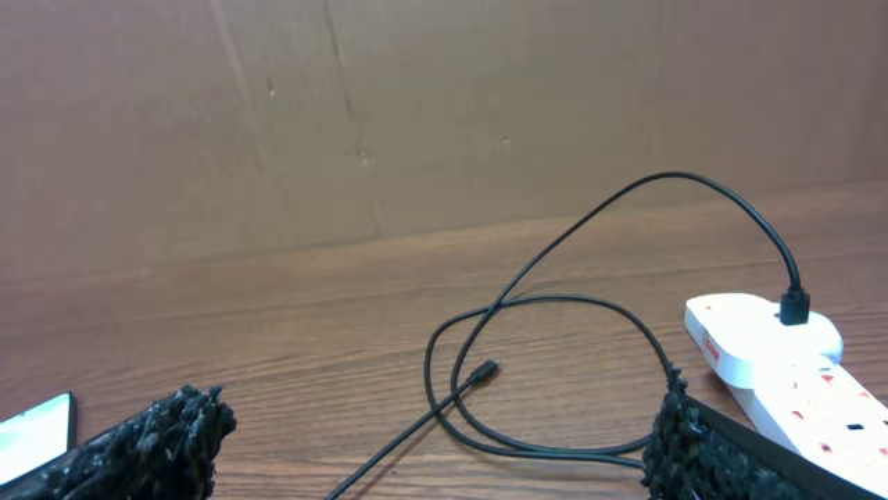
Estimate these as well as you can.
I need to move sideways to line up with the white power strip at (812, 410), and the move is 21.3 centimetres to the right.
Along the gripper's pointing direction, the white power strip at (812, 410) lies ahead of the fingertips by 12.4 centimetres.
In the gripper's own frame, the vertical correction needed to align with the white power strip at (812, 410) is 12.0 centimetres down.
